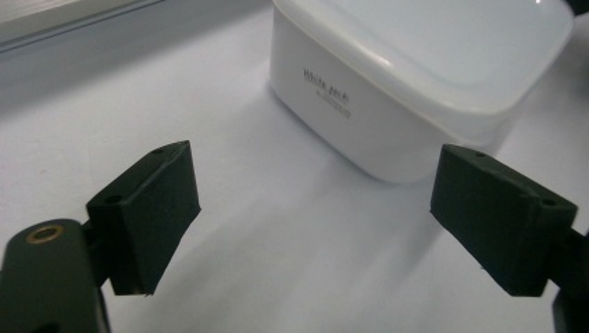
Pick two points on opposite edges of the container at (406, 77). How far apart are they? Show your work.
Physical span: about 11.3 cm
Opposite edges: (275, 91), (527, 91)
Span in the image = 527 - 275 = 252 px
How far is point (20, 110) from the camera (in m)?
0.144
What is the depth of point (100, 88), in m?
0.159
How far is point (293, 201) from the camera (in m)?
0.143
